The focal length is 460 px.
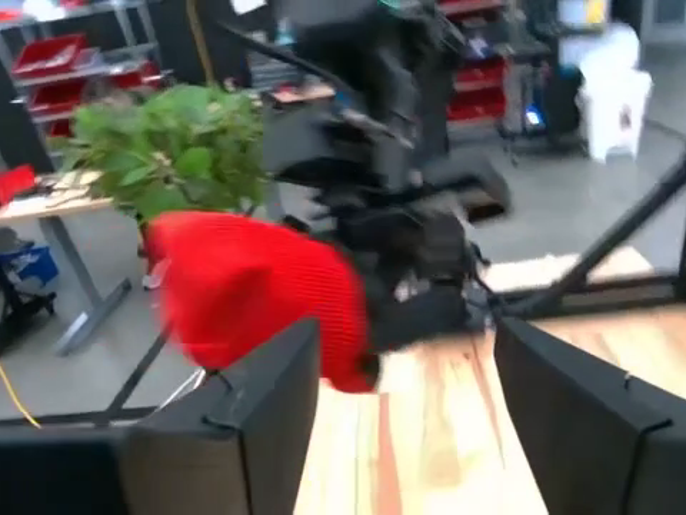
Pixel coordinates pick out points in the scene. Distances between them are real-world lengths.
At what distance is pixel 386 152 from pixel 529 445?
0.229 metres

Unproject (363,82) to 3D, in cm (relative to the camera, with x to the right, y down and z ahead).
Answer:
(1.4, -11.2, 29.7)

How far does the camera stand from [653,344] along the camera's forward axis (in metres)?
0.612

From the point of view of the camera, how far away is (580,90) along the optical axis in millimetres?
3591

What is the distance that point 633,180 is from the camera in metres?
3.162

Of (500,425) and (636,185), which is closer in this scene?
(500,425)

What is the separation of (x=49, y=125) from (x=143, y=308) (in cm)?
304.9

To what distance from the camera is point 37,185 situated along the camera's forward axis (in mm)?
2395

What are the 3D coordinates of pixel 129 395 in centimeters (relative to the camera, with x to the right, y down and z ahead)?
(-94.0, 60.9, 208.1)

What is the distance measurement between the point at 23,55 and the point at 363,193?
5574 millimetres

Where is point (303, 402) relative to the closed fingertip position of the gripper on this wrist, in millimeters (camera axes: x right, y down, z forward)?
(-24, 8, -19)

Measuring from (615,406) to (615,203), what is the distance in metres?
3.348

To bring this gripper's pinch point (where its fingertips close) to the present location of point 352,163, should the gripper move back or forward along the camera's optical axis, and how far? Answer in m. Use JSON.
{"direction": "forward", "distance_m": 0.173}

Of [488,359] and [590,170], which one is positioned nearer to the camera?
[488,359]

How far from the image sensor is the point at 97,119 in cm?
50.8

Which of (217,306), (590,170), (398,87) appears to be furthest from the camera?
(590,170)

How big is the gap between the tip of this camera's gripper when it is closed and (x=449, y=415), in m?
0.513

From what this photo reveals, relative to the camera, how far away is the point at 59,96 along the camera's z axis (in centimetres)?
462.1

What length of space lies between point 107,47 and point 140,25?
39.6cm

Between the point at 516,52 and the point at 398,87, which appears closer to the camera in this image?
the point at 398,87

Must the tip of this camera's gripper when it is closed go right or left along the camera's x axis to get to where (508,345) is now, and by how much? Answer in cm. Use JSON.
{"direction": "right", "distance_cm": 1.8}

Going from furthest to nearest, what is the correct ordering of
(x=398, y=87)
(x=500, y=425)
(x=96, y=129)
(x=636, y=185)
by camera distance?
(x=636, y=185) > (x=500, y=425) > (x=96, y=129) > (x=398, y=87)

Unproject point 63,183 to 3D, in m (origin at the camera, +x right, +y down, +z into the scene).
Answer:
(-1.406, -0.371, 2.404)

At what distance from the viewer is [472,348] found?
67.6cm

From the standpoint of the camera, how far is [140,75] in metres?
4.346

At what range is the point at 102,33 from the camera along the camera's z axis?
14.657 feet

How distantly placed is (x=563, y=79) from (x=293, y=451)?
4288 mm
